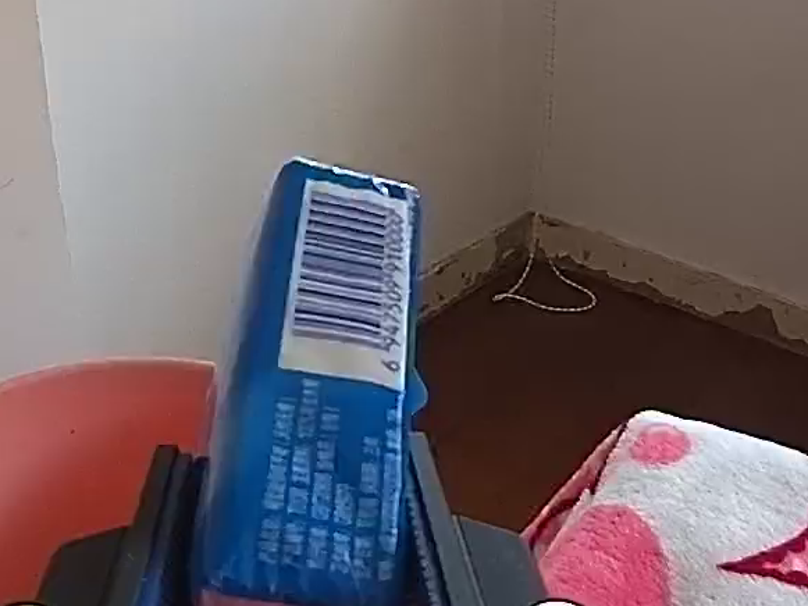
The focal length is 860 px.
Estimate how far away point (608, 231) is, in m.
1.45
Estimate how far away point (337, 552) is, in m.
0.10
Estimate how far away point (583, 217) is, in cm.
148.2
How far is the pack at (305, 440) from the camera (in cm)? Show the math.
Actual size: about 2.4 cm
Endpoints: (215, 426), (405, 456)
Size in pixels = sqrt((405 - 215)^2 + (456 - 426)^2) = 192 px
Distance from the camera = focal length * actual size / size in pixels = 860 * 2.4 / 192 = 10.8 cm
